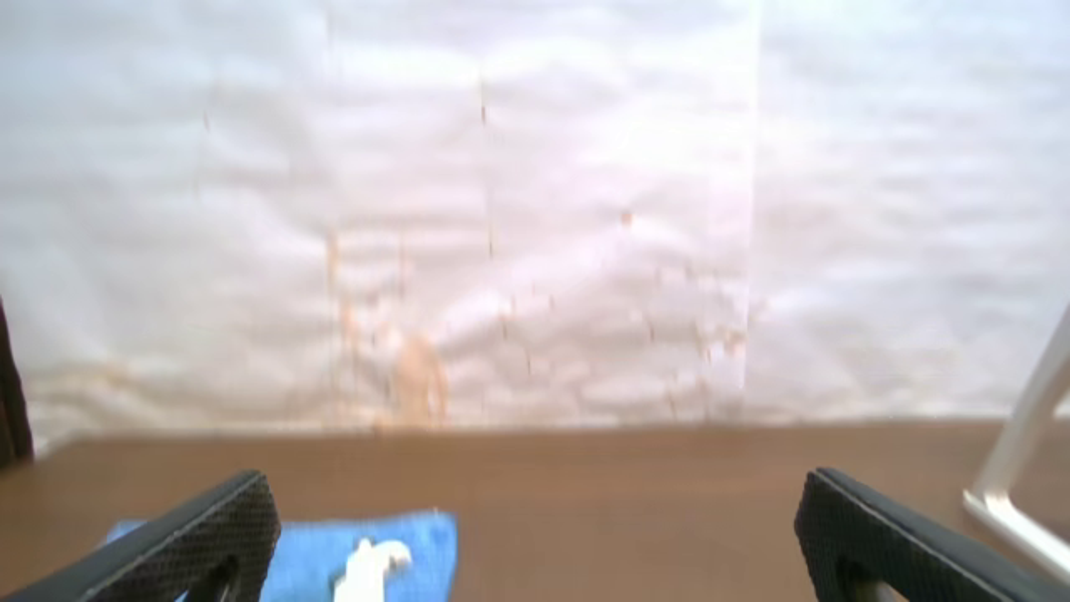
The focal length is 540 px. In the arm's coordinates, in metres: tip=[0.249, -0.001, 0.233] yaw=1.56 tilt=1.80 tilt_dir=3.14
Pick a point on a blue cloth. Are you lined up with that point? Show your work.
Blue cloth: at (313, 545)
Going straight down, the gripper lands: below the image
Error right in the image ~ -0.191 m
Error up in the image ~ 0.281 m
Image right, in the arm's axes = (cos(yaw), sin(yaw)) = (cos(1.56), sin(1.56)) = (0.011, 1.000)
Image up, in the arm's axes = (-sin(yaw), cos(yaw)) = (-1.000, 0.011)
Move = error right * image right + error up * image up = -0.191 * (0.011, 1.000) + 0.281 * (-1.000, 0.011) = (-0.283, -0.188) m
Goal = tip + move = (0.249, -0.001) + (-0.283, -0.188) = (-0.034, -0.189) m
Distance to move = sqrt((-0.283)**2 + (-0.188)**2) = 0.340 m
Lined up (within 0.02 m)? 0.340 >= 0.02, so no
